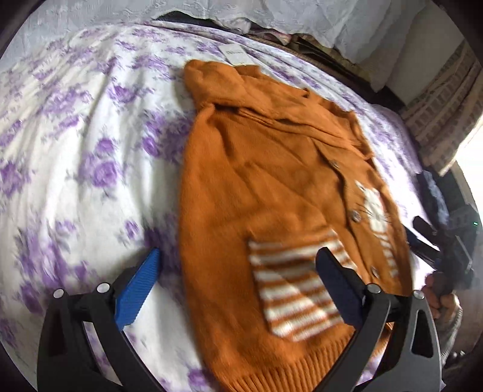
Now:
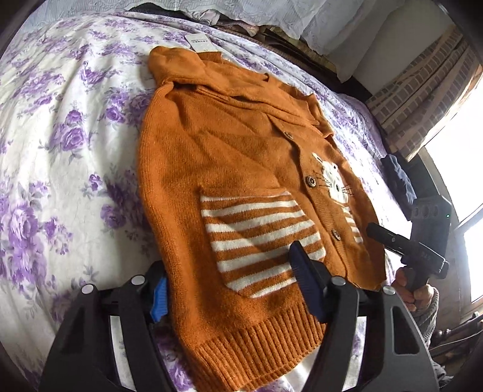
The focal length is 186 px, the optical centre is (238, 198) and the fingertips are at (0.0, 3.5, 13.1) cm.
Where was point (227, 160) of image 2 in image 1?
[275, 199]
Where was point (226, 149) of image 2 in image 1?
[274, 186]
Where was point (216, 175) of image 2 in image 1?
[265, 218]
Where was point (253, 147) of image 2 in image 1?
[301, 182]
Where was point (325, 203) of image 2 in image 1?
[367, 239]
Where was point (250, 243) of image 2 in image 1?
[295, 289]
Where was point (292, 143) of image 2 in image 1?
[337, 172]
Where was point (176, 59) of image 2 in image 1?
[214, 76]
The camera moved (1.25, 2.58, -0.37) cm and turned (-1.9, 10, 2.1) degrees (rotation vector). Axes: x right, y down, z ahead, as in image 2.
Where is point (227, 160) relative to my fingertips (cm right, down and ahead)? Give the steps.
Same point in image 1: (275, 199)
Lens distortion: small
Without the rotation = (275, 199) rotated by (1.9, -10, -2.1) degrees = (242, 192)
Parallax in y = 192 - 160 = 32 px
Pixels from centre = 192 - 198 = -6 px
Depth = (focal length * move down - pixels from centre * move ahead) / parallax = (186 * 2.58 - (-6) * (-0.37)) / 32 = (479.88 - 2.22) / 32 = 477.66 / 32 = 14.9 cm
Right of the camera = (x - centre x) * depth / focal length = (227 - 238) * 14.9 / 186 = -0.9 cm
Down from the camera = (y - centre y) * depth / focal length = (160 - 198) * 14.9 / 186 = -3.0 cm
From the fingertips = (right, down, depth) - fingertips = (-0.9, -3.0, 14.9) - (0.0, 3.5, 13.1) = (-0.9, -6.5, 1.8) cm
Between the fingers? no
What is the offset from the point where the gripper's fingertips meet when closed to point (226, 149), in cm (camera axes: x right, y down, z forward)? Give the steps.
Same point in image 1: (274, 186)
Lens distortion: small
Without the rotation = (274, 186) rotated by (1.9, -10, -2.1) degrees = (241, 179)
Parallax in y = 179 - 149 = 30 px
Pixels from centre = 179 - 198 = -19 px
Depth = (focal length * move down - pixels from centre * move ahead) / parallax = (186 * 2.58 - (-19) * (-0.37)) / 30 = (479.88 - 7.03) / 30 = 472.85 / 30 = 15.8 cm
Right of the camera ~ -1.1 cm
Down from the camera ~ -4.3 cm
From the fingertips = (right, down, depth) - fingertips = (-1.1, -4.3, 15.8) - (0.0, 3.5, 13.1) = (-1.1, -7.8, 2.7) cm
Between the fingers? no
